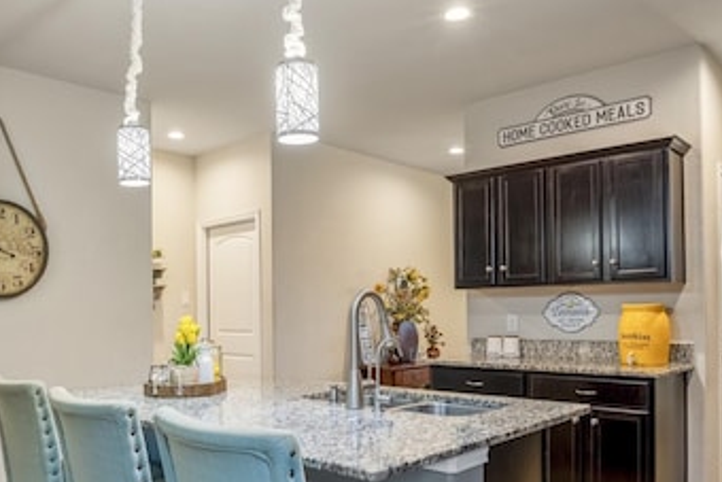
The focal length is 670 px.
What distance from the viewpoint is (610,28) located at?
150 inches

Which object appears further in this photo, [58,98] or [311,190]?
[311,190]

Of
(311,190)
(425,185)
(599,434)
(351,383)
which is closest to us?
(351,383)

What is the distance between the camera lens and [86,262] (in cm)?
420

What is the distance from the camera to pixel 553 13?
11.8 feet

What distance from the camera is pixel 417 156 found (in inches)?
266

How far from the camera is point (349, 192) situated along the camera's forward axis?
249 inches

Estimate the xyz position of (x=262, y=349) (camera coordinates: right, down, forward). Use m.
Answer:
(-0.83, 0.91, 5.47)

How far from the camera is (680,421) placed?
12.8ft

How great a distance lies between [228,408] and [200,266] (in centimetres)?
395

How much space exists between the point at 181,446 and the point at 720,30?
3.70 meters

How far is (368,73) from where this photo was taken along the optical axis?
4.39 meters

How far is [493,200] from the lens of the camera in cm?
461

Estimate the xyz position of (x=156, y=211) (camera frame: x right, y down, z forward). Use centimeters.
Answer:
(-184, -26, 591)

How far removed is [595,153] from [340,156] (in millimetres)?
2615

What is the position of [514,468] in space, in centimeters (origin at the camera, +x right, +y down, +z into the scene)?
(47, 71, 210)

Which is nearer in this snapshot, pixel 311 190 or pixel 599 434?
pixel 599 434

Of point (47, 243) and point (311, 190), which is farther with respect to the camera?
point (311, 190)

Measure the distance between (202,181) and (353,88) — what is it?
212 centimetres

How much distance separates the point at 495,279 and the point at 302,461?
10.7ft

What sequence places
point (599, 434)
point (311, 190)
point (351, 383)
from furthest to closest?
point (311, 190), point (599, 434), point (351, 383)

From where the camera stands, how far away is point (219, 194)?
19.7 ft

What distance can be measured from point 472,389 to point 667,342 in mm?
1107
